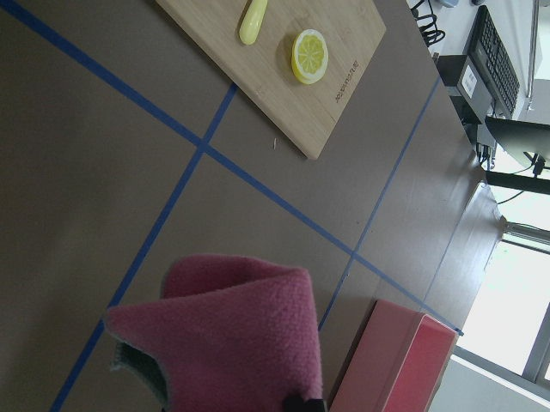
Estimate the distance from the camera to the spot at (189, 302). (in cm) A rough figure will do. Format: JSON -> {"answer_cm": 18}
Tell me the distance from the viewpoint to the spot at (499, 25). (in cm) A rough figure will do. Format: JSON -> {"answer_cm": 115}
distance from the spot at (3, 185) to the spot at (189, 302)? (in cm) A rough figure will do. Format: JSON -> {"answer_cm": 25}
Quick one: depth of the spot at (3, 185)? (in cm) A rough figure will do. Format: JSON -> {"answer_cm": 33}
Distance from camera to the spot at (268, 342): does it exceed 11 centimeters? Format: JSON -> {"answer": true}
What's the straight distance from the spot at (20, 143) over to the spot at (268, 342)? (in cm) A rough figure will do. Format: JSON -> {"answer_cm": 29}
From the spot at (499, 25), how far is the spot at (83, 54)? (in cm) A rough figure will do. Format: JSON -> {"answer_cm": 121}
